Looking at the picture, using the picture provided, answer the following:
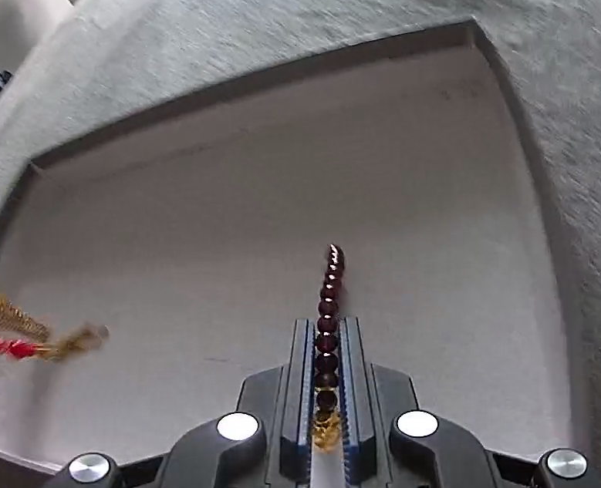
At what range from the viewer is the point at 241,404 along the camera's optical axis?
0.094 m

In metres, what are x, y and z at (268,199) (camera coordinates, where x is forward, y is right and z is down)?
(0.219, -0.015, -0.021)

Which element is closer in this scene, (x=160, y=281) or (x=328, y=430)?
(x=328, y=430)

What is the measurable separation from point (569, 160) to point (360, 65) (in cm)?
10.6

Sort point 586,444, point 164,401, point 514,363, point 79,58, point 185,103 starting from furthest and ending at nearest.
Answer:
1. point 79,58
2. point 185,103
3. point 164,401
4. point 514,363
5. point 586,444

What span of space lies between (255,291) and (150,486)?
12.6 centimetres

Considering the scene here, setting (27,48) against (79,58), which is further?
(27,48)

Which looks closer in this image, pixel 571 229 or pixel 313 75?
pixel 571 229

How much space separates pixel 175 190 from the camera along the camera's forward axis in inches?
9.97

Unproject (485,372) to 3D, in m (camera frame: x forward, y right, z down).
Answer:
(0.138, 0.058, 0.041)

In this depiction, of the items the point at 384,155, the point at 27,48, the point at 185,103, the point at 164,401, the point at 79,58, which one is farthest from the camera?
the point at 27,48

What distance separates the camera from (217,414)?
0.553 ft

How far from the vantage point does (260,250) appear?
0.204 metres

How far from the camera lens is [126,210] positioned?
0.862 ft

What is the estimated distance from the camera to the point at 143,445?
17.2cm

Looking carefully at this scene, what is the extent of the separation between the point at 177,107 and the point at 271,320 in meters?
0.133

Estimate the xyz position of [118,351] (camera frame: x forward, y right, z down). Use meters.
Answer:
(0.205, -0.084, 0.050)

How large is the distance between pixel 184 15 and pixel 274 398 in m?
0.416

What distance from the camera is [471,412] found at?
0.133m

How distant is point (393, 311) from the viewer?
6.45 inches

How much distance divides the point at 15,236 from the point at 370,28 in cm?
26.6

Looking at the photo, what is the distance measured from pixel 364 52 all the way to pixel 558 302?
14.4 cm

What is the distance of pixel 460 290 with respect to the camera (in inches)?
6.18
